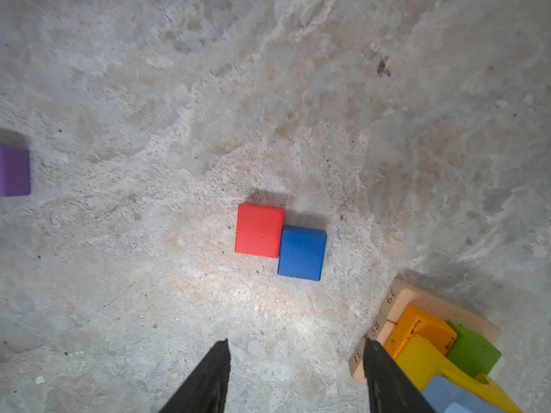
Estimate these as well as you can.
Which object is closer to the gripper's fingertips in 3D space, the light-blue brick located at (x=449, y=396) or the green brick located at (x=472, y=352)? the light-blue brick
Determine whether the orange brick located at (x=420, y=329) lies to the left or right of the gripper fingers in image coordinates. right
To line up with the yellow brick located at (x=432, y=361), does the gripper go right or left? right
